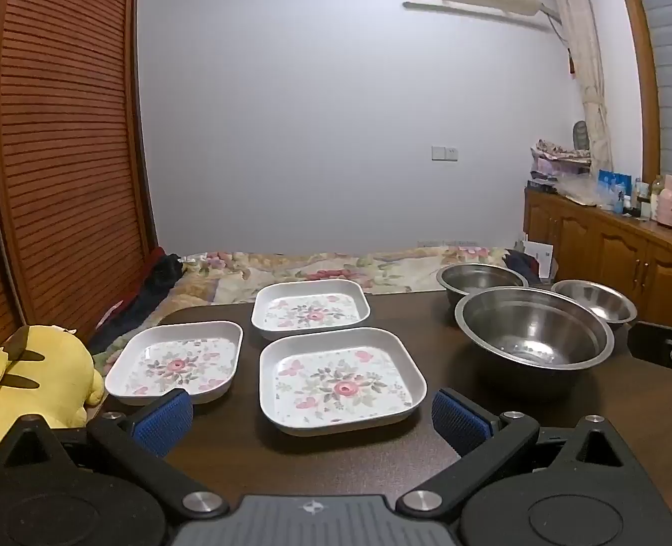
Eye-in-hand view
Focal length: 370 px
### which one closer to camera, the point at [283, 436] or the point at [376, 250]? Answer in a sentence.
The point at [283, 436] is closer.

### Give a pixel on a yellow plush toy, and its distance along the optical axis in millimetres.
[19, 390], 480 mm

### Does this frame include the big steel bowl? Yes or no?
yes

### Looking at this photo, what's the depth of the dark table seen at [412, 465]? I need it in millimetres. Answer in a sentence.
It's about 257 mm away.

